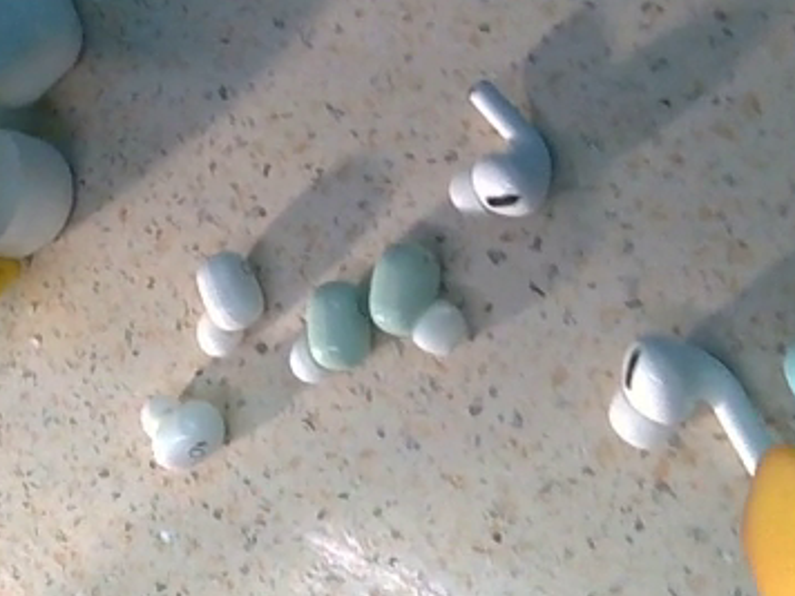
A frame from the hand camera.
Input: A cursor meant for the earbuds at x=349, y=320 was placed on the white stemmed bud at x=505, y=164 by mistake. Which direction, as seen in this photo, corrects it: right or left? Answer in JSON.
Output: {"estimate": "left"}
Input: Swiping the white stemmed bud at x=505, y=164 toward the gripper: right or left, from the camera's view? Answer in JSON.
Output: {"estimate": "left"}
